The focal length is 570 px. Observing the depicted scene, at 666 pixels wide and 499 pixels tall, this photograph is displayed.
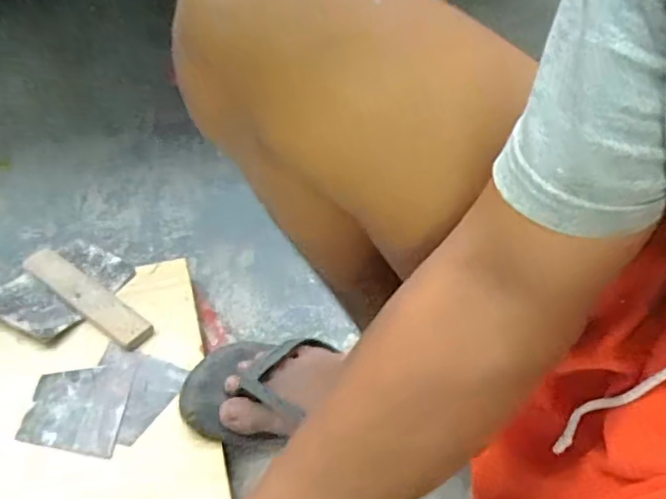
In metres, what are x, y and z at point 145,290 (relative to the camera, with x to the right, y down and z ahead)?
(-0.226, 0.050, 0.683)

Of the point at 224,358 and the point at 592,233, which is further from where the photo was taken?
the point at 224,358

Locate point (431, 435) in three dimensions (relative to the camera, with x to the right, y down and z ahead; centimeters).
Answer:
(4.9, 9.2, 28.0)

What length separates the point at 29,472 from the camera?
52.6 cm

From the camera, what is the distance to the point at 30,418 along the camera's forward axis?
0.57 metres

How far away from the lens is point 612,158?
22.1 cm

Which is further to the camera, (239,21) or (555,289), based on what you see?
(239,21)

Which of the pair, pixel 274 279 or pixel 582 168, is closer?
pixel 582 168

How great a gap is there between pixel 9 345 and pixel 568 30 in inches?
25.50

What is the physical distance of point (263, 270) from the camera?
2.525 ft

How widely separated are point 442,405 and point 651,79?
16.8 centimetres

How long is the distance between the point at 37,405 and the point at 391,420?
0.45m

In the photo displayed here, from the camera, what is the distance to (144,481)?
533 mm

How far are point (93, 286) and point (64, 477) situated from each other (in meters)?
0.23

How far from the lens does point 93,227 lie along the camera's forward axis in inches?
32.48

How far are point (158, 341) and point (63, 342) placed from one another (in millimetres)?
113

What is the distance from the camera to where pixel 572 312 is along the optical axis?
264mm

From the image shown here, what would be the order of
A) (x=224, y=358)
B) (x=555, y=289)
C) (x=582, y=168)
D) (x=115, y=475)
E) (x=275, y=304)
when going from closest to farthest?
(x=582, y=168) < (x=555, y=289) < (x=115, y=475) < (x=224, y=358) < (x=275, y=304)

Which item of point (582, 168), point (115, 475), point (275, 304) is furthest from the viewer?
point (275, 304)

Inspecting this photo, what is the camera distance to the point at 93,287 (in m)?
0.68

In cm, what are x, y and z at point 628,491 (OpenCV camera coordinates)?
(15.8, 12.9, 30.3)

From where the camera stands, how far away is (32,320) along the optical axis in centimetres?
64.2

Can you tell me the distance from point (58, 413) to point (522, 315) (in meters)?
0.50
